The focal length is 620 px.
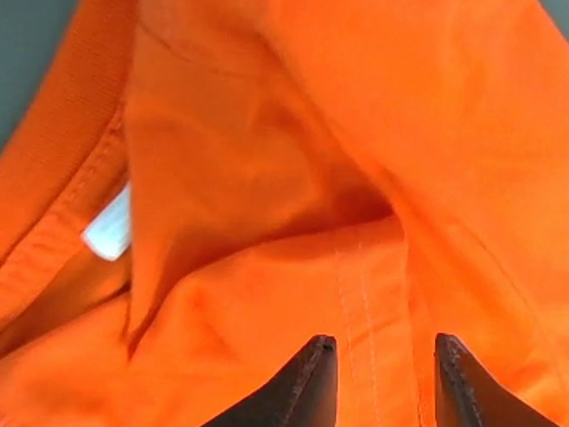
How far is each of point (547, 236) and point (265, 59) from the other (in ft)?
0.355

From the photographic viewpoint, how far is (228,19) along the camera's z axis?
146 millimetres

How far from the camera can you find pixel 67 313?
0.176 metres

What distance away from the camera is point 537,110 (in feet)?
0.579

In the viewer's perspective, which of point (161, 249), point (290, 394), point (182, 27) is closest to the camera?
point (290, 394)

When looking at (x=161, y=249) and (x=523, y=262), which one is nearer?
(x=161, y=249)

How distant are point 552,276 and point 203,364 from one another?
11.8cm

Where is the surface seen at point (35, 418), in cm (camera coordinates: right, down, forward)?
(-6.8, 5.7, 17.9)

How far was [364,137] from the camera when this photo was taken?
16.3cm

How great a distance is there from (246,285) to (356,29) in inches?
2.73

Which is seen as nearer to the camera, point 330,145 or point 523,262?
point 330,145

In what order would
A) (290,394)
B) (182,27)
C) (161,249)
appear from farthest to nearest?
(161,249) > (182,27) > (290,394)

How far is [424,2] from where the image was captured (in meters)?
0.148

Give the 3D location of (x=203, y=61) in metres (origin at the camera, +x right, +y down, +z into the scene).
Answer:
(-0.018, -0.035, 0.152)

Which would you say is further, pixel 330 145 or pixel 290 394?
pixel 330 145

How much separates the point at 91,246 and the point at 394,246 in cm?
7.8

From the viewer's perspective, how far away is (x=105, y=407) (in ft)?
0.607

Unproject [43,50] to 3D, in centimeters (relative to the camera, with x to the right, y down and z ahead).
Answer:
(-5.4, -3.7, 15.5)

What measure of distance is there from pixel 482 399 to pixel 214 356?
0.313 feet

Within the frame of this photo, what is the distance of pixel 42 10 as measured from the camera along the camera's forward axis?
152 mm

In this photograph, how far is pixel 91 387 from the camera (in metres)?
0.181

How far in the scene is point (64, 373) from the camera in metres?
0.177

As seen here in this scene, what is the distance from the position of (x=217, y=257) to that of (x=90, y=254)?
0.033 m
